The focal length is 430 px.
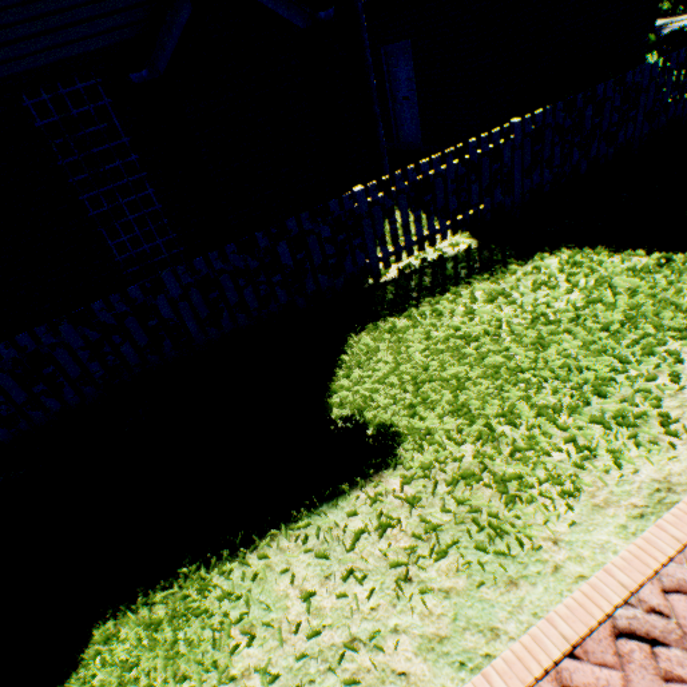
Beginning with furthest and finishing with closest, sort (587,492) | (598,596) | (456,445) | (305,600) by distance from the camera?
(456,445) > (587,492) > (305,600) > (598,596)

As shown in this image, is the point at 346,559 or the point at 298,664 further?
the point at 346,559

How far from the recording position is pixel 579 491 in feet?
10.4

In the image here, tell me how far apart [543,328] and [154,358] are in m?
4.54

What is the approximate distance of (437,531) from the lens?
3.17m

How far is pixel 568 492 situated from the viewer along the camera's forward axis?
314 cm

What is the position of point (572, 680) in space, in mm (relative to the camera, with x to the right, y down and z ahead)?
(1229, 1823, 2302)

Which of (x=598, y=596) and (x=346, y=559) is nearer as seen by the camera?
(x=598, y=596)

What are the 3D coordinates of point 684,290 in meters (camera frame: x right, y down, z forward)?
(3.78, -0.57, 5.01)

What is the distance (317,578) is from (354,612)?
1.17ft

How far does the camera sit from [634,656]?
2.34m

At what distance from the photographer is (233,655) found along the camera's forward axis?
105 inches

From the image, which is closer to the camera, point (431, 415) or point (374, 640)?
point (374, 640)

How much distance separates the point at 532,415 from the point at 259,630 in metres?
2.71

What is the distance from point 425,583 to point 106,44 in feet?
25.6

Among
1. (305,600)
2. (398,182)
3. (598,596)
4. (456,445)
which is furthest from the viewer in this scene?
(398,182)

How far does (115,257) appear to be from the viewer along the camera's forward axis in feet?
23.8

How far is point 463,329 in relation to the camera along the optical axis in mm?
5045

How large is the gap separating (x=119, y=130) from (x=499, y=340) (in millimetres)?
6338

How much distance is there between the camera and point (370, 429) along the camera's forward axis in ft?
13.1

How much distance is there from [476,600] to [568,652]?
54 cm

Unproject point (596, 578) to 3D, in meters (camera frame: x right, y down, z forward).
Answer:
(1.54, 1.44, 2.65)

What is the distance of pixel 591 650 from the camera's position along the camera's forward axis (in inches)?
94.4
